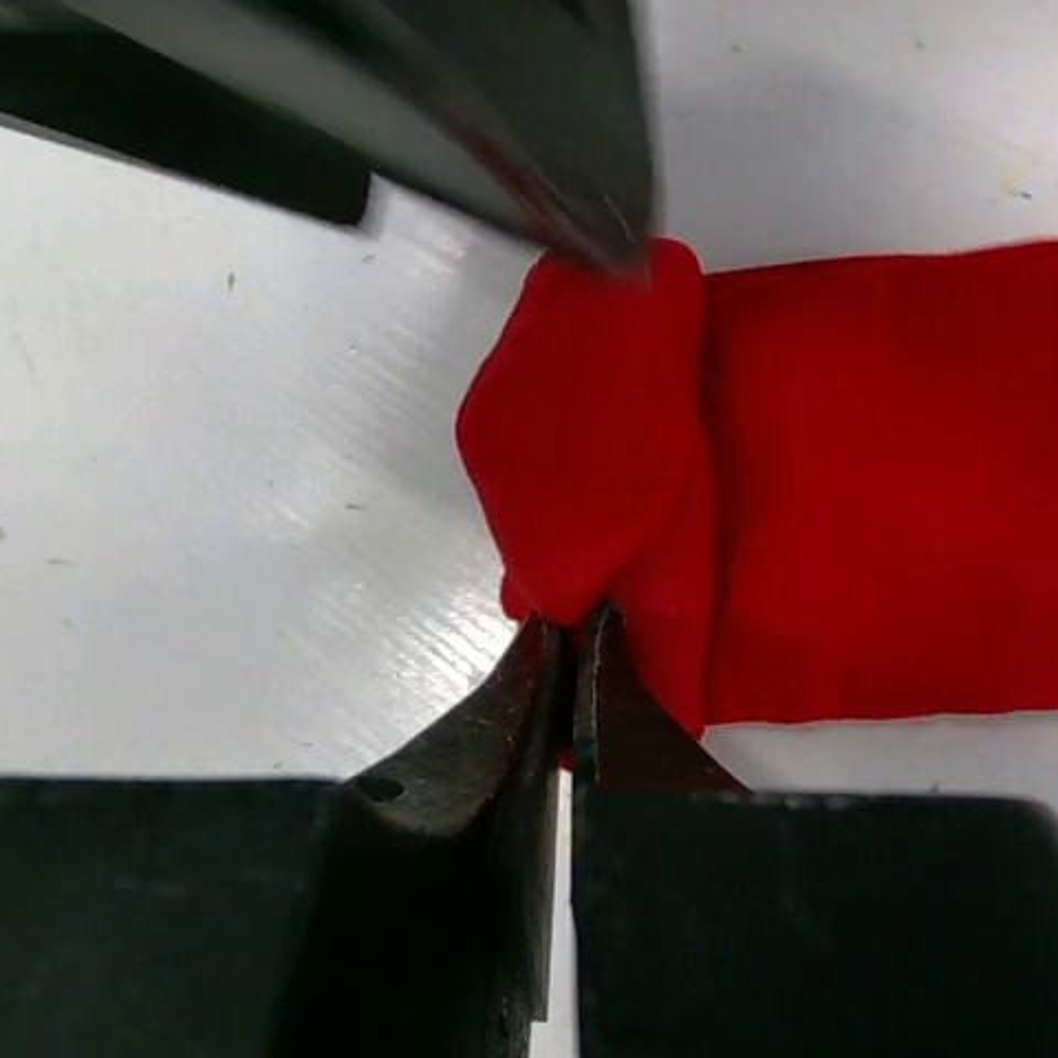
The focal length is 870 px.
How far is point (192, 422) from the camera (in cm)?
19.5
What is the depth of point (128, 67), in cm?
11.6
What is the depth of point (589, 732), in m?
0.09
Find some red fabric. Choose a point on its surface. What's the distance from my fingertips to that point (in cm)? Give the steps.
Where the fingertips would meet: pixel (577, 632), depth ≈ 14.9 cm
Red fabric: pixel (871, 486), depth ≈ 15.4 cm
Ahead = object depth − fingertip depth = 15.4 − 14.9 = 0.5 cm
Right of the fingertips ≈ 5.2 cm
Down from the fingertips ≈ -2.5 cm
Straight-line distance = √(ahead² + right² + down²) = √(0.5² + 5.2² + (-2.5)²) = 5.8 cm
